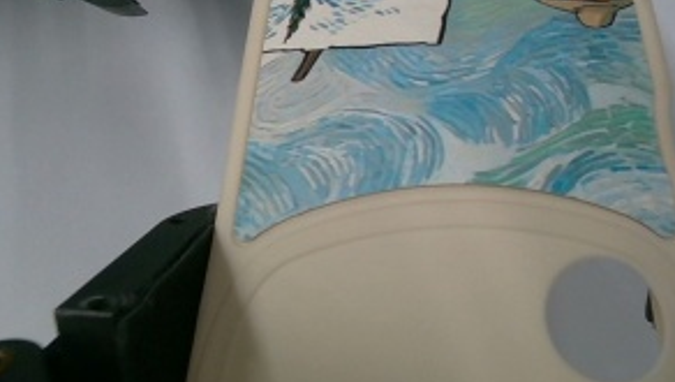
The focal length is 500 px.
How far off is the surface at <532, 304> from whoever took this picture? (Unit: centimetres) 6.3 centimetres.
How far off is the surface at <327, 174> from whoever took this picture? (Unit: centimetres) 7.5 centimetres.
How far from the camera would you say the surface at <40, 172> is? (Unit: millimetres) 228 millimetres.
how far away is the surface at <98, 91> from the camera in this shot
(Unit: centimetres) 23.8 centimetres.
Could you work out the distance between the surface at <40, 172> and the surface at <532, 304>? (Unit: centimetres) 22.5 centimetres.
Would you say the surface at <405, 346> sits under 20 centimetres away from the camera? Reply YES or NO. YES.
